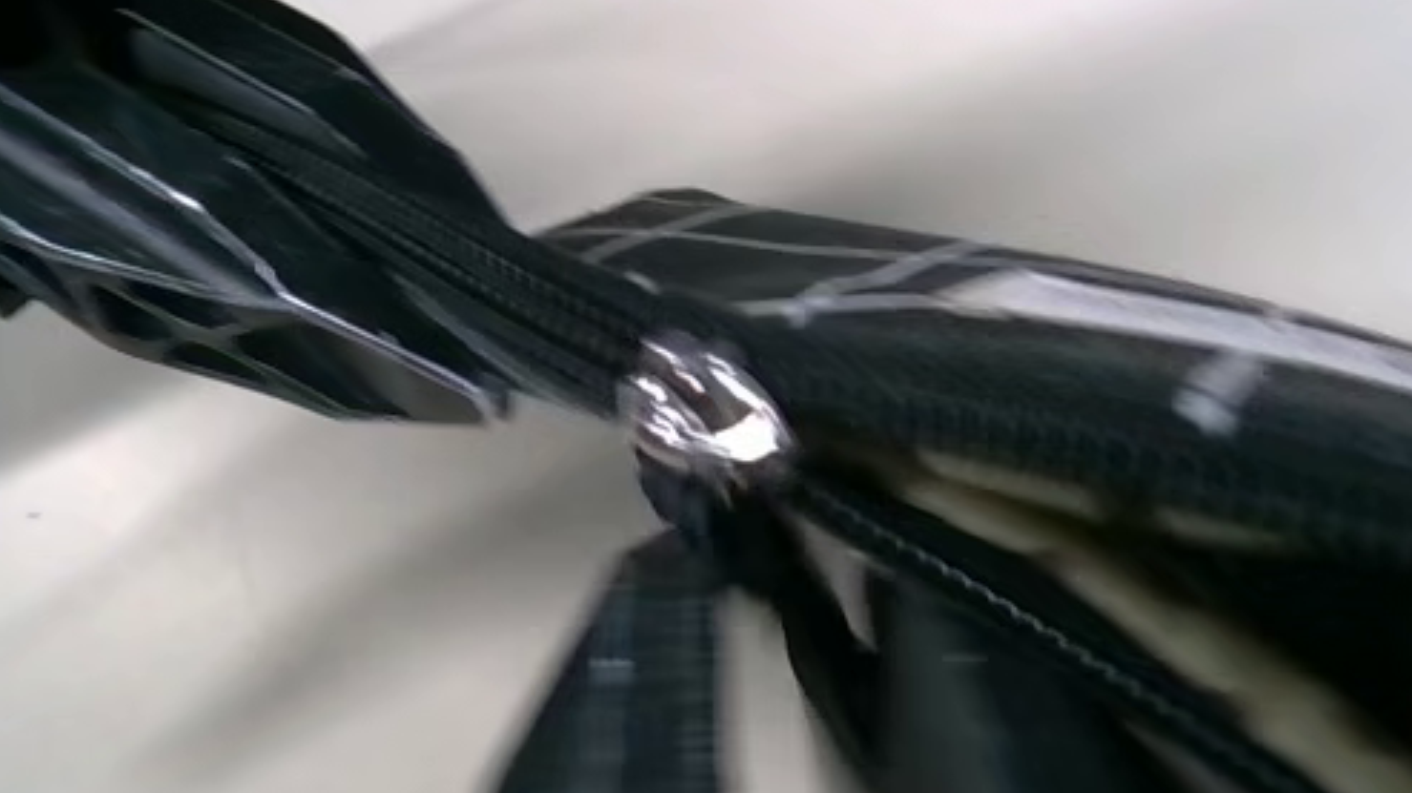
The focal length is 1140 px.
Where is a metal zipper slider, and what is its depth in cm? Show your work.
Pixel: (697, 413)
Edges: (627, 376), (791, 458)
Span in pixels = √((791 − 627)² + (458 − 376)²) = 183 px
Actual span ≈ 1.4 cm
Distance from the camera = focal length × actual span / span in pixels = 1140 × 1.4 / 183 = 8.7 cm
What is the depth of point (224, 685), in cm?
16.9
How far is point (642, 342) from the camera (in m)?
0.085
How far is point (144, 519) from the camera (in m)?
0.188
